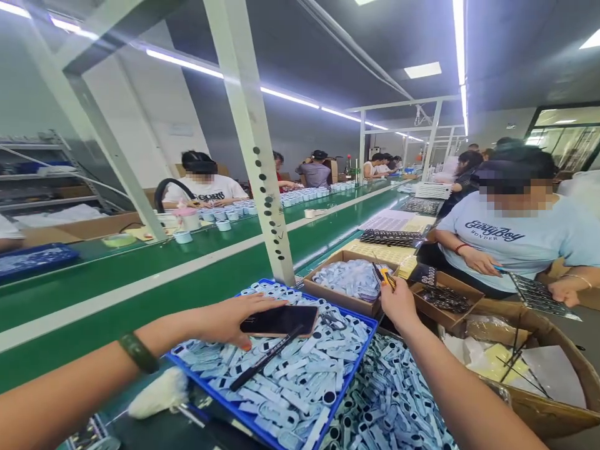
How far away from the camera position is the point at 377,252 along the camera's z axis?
0.64 metres

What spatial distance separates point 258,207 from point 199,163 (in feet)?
4.06

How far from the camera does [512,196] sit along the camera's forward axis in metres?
0.49

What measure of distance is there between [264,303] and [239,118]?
42.7 cm

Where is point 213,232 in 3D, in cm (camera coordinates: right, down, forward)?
(-58.2, 6.8, 156.4)

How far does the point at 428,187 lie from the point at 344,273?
1506 millimetres

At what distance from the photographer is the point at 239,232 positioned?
3.999ft

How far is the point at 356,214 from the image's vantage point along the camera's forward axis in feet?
9.02

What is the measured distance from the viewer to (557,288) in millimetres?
397

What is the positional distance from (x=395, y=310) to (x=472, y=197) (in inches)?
26.21

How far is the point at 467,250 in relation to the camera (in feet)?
2.05

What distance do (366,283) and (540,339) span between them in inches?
27.85

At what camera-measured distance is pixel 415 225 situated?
936mm

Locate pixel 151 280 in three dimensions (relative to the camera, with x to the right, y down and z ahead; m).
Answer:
(-0.441, 0.228, 0.732)

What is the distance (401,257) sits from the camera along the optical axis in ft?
1.94

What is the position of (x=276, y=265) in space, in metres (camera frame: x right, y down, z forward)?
(-0.053, 0.131, 0.514)

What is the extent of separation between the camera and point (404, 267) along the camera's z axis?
1.785ft

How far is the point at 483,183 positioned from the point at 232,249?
94.2 centimetres
